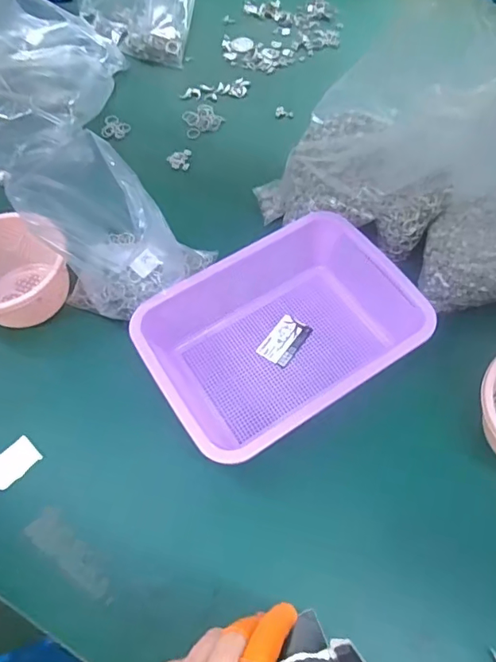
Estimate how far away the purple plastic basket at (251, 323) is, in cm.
60.8
